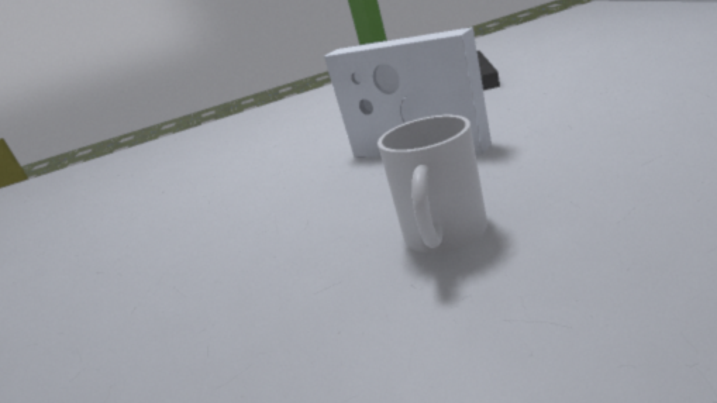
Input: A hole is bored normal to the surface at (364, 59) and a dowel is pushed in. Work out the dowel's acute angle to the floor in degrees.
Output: 0
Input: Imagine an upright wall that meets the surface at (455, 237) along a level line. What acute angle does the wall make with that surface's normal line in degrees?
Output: 90
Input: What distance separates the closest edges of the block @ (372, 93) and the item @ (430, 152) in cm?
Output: 11.0
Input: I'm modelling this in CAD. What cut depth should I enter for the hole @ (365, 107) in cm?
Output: 1.0
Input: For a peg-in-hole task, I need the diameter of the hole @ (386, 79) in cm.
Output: 3.1
